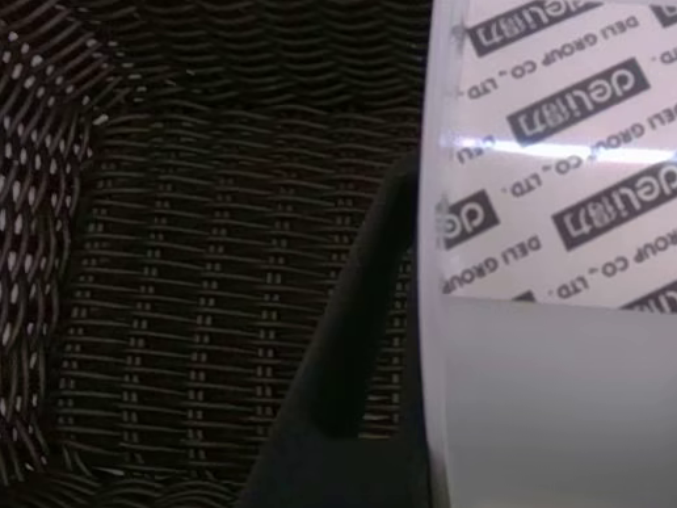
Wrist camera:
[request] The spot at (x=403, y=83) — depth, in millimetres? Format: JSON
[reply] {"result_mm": 283}
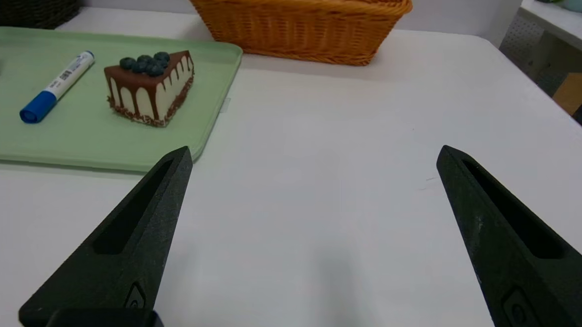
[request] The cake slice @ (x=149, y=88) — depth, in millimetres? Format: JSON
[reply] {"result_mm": 289}
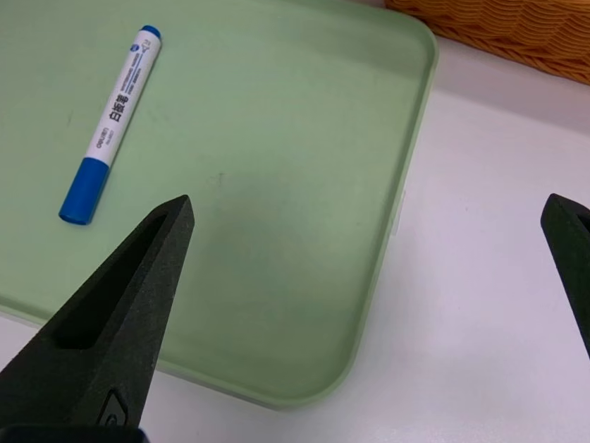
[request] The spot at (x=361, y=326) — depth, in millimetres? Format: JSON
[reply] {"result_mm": 245}
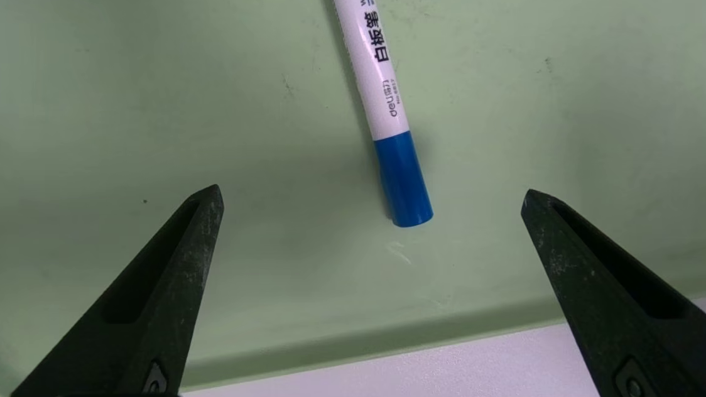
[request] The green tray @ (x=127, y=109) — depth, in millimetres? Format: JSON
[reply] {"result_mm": 167}
